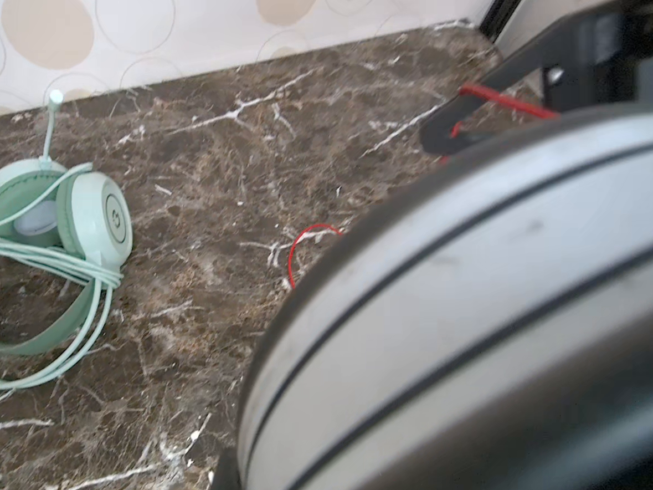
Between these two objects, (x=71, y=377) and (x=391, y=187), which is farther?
(x=391, y=187)

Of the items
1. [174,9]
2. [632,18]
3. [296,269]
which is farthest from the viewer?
[174,9]

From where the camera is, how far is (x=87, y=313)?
0.325 metres

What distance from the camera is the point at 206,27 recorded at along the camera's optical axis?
0.534 metres

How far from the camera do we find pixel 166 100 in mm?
532

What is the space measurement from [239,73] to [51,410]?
1.673ft

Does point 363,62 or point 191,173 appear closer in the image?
point 191,173

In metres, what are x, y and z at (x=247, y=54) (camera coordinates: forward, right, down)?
(0.601, -0.132, -0.289)

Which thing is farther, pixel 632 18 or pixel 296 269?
pixel 296 269

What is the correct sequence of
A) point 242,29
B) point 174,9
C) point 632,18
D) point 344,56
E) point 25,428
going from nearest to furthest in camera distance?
point 632,18
point 25,428
point 174,9
point 242,29
point 344,56

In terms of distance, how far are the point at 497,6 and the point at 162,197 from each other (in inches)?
27.74

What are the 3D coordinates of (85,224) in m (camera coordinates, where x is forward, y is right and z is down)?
(0.324, -0.235, -0.019)

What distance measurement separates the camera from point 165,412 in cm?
34.7

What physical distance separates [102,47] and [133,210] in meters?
0.228

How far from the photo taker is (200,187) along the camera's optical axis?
1.567 feet

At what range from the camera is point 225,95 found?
0.562 meters

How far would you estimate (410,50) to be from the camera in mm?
699

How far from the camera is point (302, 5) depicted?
0.586m

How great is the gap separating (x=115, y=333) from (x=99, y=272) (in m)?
0.075

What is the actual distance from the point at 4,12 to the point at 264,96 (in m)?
0.345

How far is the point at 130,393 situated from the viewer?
347mm

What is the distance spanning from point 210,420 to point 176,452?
41 millimetres

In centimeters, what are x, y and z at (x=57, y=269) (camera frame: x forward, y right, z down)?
(37.3, -30.7, 2.5)
